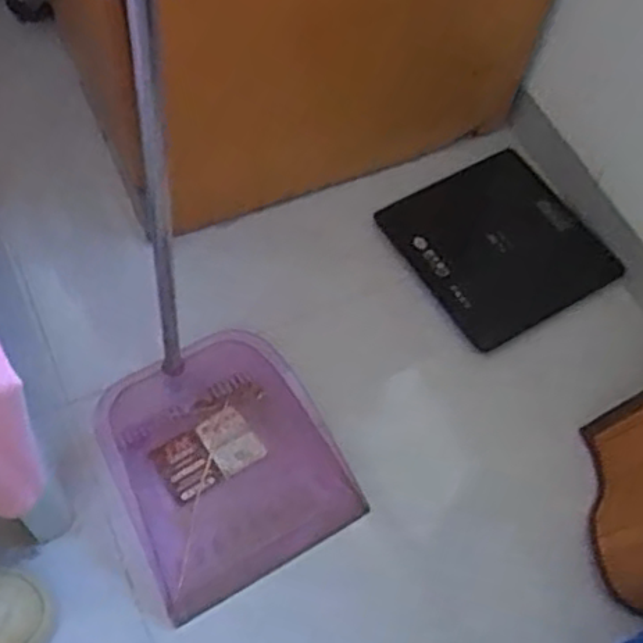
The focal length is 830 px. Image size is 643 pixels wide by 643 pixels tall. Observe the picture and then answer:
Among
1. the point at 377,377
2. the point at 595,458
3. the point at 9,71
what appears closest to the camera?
the point at 595,458

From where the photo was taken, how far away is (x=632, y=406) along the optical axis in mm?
1023

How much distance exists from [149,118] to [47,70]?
2.846 feet

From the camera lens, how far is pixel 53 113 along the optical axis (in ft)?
4.69

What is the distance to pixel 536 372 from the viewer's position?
3.695 feet

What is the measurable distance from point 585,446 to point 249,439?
1.425 ft

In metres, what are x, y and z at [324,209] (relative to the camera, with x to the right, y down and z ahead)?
(0.004, -0.165, 1.219)

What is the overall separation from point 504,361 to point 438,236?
20.2 centimetres

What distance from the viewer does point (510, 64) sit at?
1.23 meters

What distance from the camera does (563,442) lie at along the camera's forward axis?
1.10 metres

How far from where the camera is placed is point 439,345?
1.17 metres

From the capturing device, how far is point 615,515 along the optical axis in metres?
0.99

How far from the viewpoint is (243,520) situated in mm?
977

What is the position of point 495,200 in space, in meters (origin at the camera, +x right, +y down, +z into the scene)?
(0.252, -0.176, 1.223)

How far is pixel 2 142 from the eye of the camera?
1513 millimetres

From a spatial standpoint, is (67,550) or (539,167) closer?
(67,550)

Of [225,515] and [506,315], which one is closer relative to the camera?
[225,515]

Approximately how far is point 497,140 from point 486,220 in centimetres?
13.6

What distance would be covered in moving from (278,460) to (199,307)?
0.29 meters

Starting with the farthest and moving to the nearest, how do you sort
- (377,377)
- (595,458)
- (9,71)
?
(9,71) → (377,377) → (595,458)

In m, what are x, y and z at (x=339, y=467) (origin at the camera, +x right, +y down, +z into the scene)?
(0.022, 0.180, 1.025)

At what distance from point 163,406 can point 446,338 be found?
416 mm
